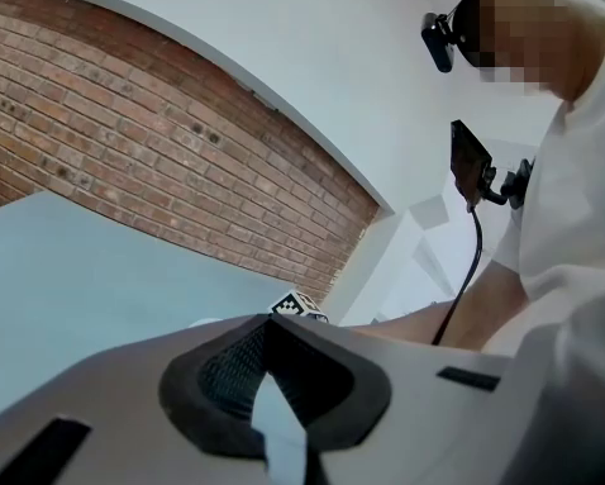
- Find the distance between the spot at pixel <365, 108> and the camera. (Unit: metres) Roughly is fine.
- roughly 0.73 metres
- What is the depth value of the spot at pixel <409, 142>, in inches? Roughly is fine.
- roughly 39 inches
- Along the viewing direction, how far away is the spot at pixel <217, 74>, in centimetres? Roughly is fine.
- roughly 49 centimetres
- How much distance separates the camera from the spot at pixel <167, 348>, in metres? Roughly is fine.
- roughly 0.06 metres
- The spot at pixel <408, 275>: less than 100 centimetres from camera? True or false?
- false
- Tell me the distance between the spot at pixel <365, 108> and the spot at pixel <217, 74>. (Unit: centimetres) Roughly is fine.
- roughly 63 centimetres
